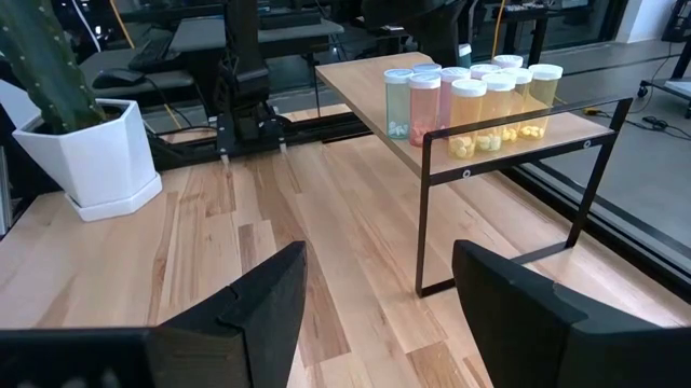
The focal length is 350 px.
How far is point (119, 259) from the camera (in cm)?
43.1
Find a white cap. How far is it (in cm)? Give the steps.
Position in the image: (545, 71)
Opposite edges: (532, 72), (563, 72)
Size in pixels = 563 - 532 = 31 px
Physical size ≈ 2.7 cm
Depth = focal length · physical size / size in pixels = 350 · 2.7 / 31 = 30.5 cm
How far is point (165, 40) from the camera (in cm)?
113.8
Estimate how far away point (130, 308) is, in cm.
36.6
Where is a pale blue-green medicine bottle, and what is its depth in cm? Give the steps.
Position in the image: (396, 75)
Opposite edges: (398, 69), (398, 138)
Size in pixels = 138 - 69 = 69 px
Physical size ≈ 6.3 cm
Depth = focal length · physical size / size in pixels = 350 · 6.3 / 69 = 32.0 cm
